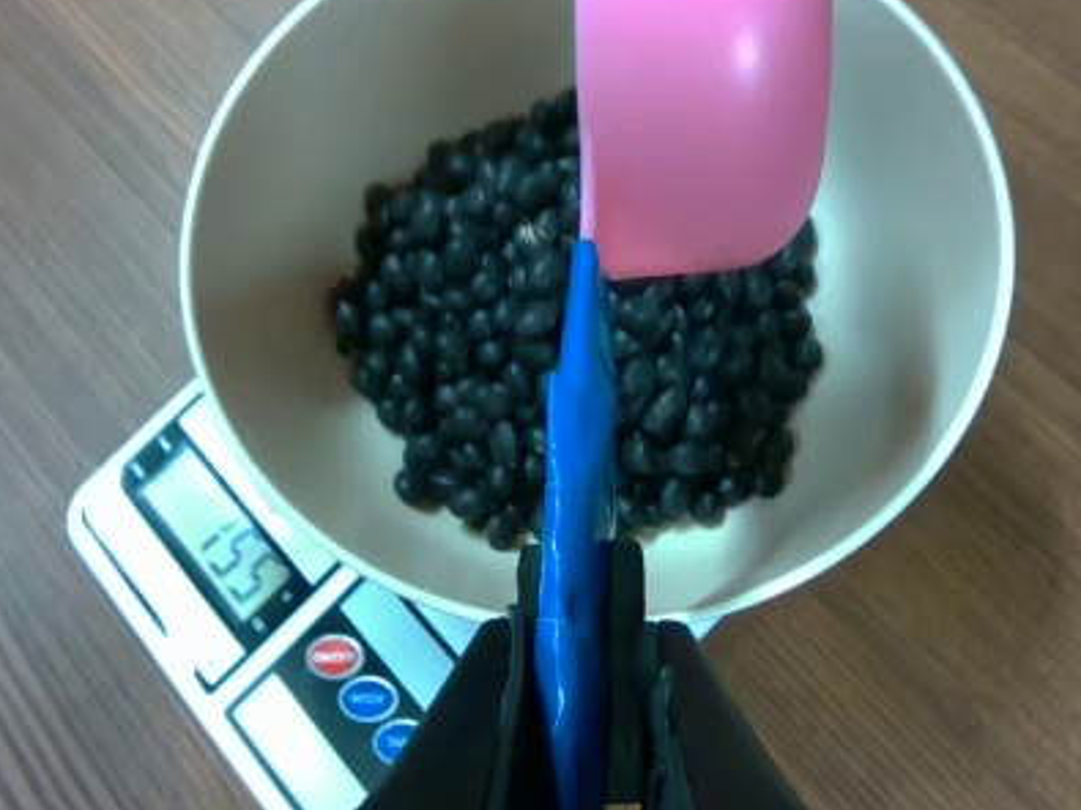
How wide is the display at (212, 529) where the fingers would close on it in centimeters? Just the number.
1.9
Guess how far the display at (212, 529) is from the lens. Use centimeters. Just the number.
24.6
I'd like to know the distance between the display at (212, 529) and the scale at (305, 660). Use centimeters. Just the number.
4.6
